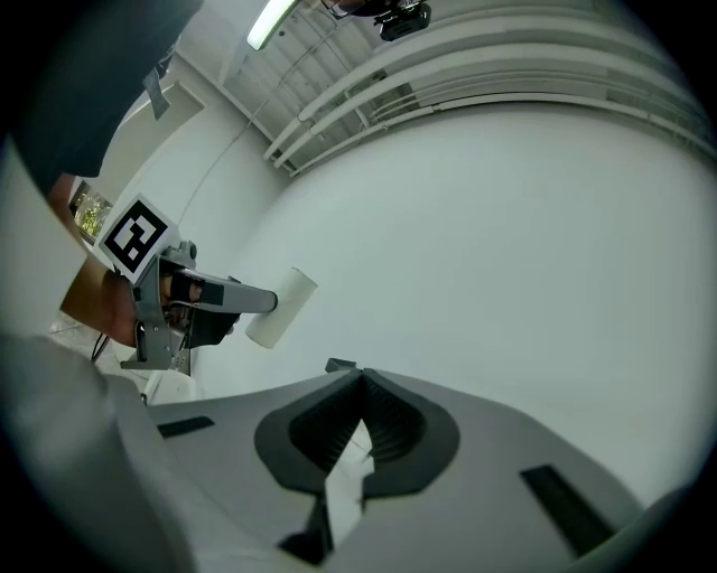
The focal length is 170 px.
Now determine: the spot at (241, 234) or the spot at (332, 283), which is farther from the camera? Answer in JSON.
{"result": "spot at (241, 234)"}
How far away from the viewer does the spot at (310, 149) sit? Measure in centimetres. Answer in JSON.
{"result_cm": 168.9}
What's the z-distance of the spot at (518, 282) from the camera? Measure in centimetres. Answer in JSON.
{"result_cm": 25.3}
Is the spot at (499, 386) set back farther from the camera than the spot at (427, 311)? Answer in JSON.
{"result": false}
